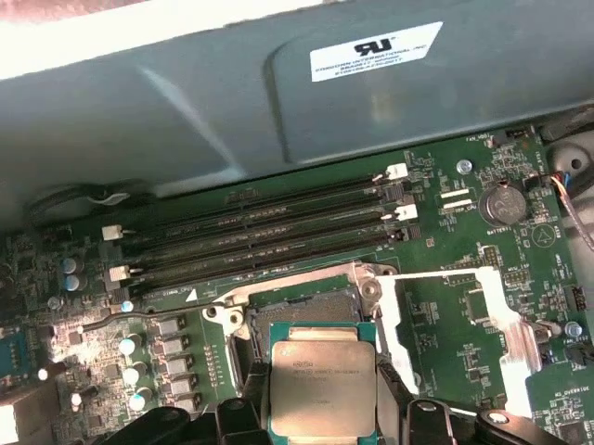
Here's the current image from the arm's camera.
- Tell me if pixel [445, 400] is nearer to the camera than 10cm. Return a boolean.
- false
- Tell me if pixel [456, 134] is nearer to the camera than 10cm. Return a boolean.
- false
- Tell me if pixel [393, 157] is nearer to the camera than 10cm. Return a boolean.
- false
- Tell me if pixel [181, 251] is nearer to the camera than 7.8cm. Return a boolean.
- false
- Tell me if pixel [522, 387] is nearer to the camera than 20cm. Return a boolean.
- true
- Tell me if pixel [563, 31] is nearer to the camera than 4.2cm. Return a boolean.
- false
